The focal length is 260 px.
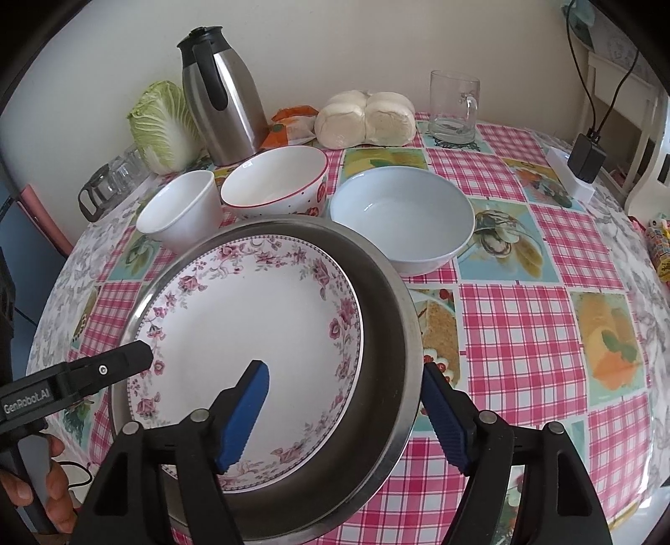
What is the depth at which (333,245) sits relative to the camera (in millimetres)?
167

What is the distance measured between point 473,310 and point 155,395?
256 millimetres

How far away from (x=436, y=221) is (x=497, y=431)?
0.18m

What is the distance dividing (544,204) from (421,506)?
0.35 m

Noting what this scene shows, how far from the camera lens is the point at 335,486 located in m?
0.09

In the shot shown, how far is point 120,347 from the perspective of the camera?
0.357 feet

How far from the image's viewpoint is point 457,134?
32.1 cm

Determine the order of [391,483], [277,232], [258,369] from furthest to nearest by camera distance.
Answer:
[277,232]
[391,483]
[258,369]

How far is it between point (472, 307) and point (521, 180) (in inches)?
9.19

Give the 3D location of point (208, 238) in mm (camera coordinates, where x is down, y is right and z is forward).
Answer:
(-49, -114, 199)

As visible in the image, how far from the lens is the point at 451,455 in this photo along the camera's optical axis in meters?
0.07

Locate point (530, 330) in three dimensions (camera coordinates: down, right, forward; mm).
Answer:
(29, 160, 170)

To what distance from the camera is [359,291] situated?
5.83 inches

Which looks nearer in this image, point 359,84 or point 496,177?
point 496,177

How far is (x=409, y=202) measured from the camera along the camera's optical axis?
0.718 ft

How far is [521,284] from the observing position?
193 mm

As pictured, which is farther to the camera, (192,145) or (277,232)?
(192,145)
